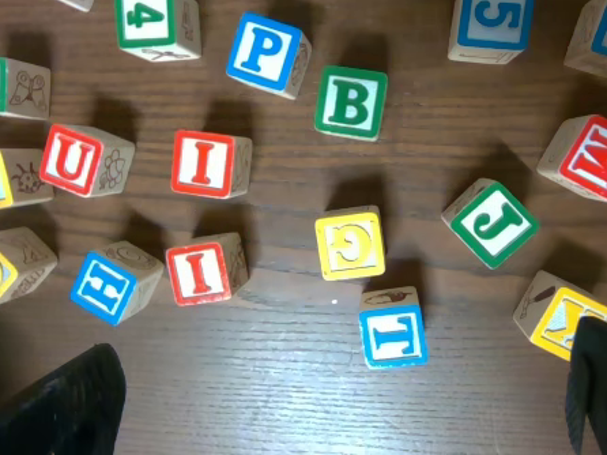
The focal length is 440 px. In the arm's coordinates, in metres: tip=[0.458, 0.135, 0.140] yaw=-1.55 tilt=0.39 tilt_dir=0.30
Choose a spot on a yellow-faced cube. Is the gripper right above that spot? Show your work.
Yellow-faced cube: pixel (347, 228)
Going straight down, the gripper lands at: (361, 267)
Offset right in the picture ≈ -0.007 m
Offset up in the picture ≈ 0.019 m
Picture right, in the arm's axes = (cos(yaw), sin(yaw)) = (cos(-1.55), sin(-1.55)) = (0.021, -1.000)
Picture up, in the arm's axes = (-sin(yaw), cos(yaw)) = (1.000, 0.021)
Move = offset right × picture right + offset up × picture up = -0.007 × (0.021, -1.000) + 0.019 × (1.000, 0.021) = (0.019, 0.007) m
New position = tip + move = (0.458, 0.135) + (0.019, 0.007) = (0.477, 0.142) m
Length of the move = √(0.019² + 0.007²) = 0.02025 m
Lined up (within 0.02 m)? 0.02025 ≥ 0.02, so no
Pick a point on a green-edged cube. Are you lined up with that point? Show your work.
Green-edged cube: pixel (351, 102)
Going straight down, the gripper lands at: (361, 267)
Offset right in the picture ≈ -0.004 m
Offset up in the picture ≈ 0.077 m
Picture right, in the arm's axes = (cos(yaw), sin(yaw)) = (cos(-1.55), sin(-1.55)) = (0.021, -1.000)
Picture up, in the arm's axes = (-sin(yaw), cos(yaw)) = (1.000, 0.021)
Move = offset right × picture right + offset up × picture up = -0.004 × (0.021, -1.000) + 0.077 × (1.000, 0.021) = (0.077, 0.006) m
New position = tip + move = (0.458, 0.135) + (0.077, 0.006) = (0.535, 0.141) m
Length of the move = √(0.077² + 0.006²) = 0.077 m
Lined up (within 0.02 m)? 0.077 ≥ 0.02, so no
